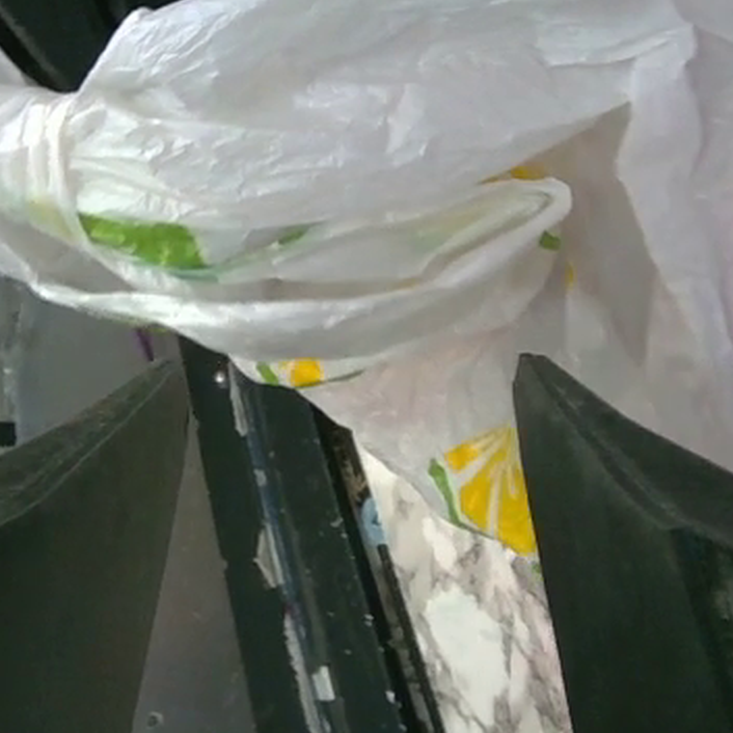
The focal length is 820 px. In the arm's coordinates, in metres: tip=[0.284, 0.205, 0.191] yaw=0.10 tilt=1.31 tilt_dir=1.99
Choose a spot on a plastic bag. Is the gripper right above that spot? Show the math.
Plastic bag: at (399, 173)
Going straight down, the gripper lands at: (350, 373)
Error right in the image ≈ 0.024 m
Error up in the image ≈ 0.030 m
Image right, in the arm's axes = (cos(yaw), sin(yaw)) = (cos(0.10), sin(0.10)) = (0.995, 0.100)
Image up, in the arm's axes = (-sin(yaw), cos(yaw)) = (-0.100, 0.995)
Move = error right * image right + error up * image up = 0.024 * (0.995, 0.100) + 0.030 * (-0.100, 0.995) = (0.021, 0.032) m
Target = tip + move = (0.284, 0.205) + (0.021, 0.032) = (0.305, 0.237) m
Distance to move = sqrt(0.021^2 + 0.032^2) = 0.038 m
Lined up (within 0.02 m)? 0.038 >= 0.02, so no
